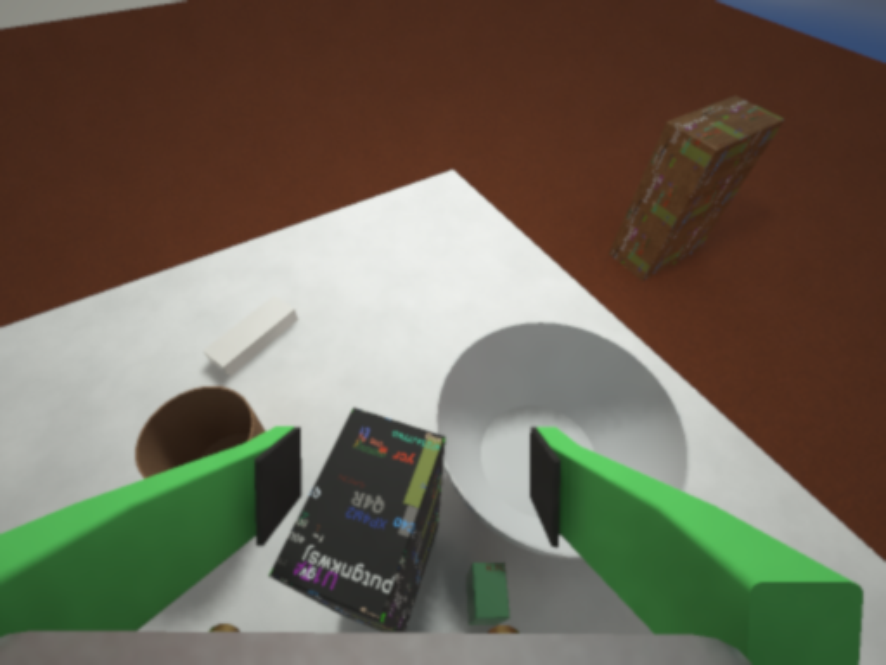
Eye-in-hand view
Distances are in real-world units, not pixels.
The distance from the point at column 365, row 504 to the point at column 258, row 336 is 0.259 m.
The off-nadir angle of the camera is 37°.
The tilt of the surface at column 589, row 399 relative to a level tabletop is 51°.
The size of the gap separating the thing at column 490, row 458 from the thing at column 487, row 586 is 0.011 m.
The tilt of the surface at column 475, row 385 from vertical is 31°.
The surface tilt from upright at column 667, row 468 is 16°.
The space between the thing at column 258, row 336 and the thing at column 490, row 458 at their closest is 0.172 m.
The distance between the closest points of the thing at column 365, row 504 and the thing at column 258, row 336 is 0.173 m.
